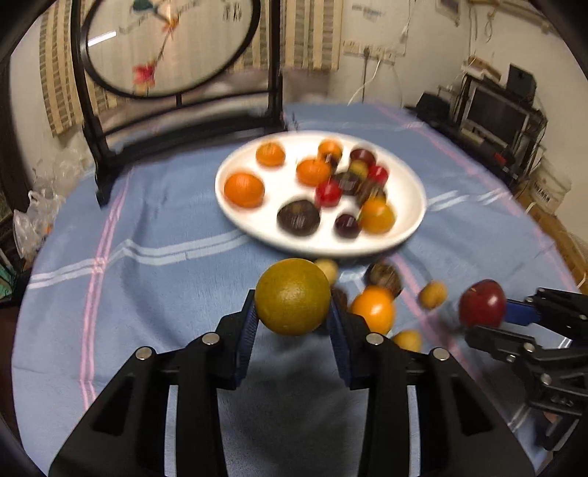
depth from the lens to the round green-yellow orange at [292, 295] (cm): 9.6
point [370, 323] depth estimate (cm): 14.7
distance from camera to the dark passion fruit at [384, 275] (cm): 18.0
